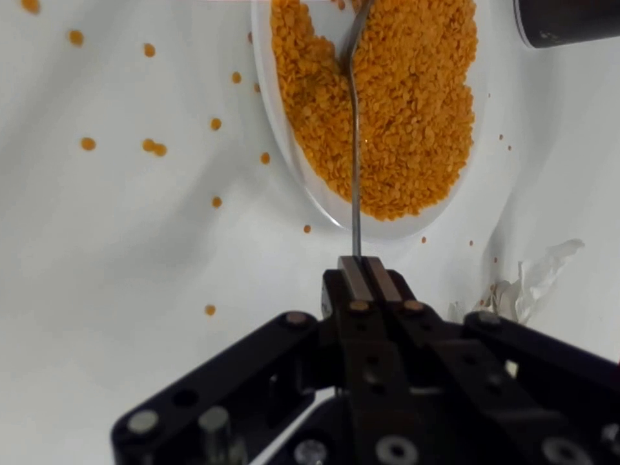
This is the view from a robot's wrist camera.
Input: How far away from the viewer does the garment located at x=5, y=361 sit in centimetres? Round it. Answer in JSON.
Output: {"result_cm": null}
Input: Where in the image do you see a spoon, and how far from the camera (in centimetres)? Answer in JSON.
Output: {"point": [356, 148], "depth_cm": 20}
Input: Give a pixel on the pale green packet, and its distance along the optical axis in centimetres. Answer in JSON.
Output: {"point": null, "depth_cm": null}
